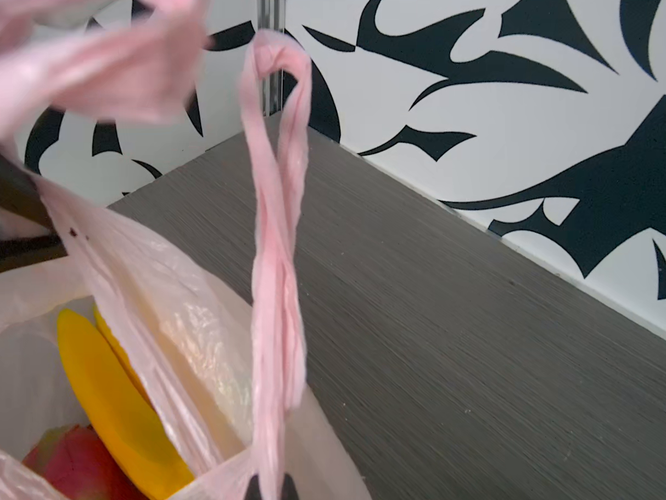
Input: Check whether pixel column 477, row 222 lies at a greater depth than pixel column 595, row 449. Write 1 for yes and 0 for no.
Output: 1
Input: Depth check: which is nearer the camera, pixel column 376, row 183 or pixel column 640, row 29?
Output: pixel column 640, row 29
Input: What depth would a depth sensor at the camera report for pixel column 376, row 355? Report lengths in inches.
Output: 14.9
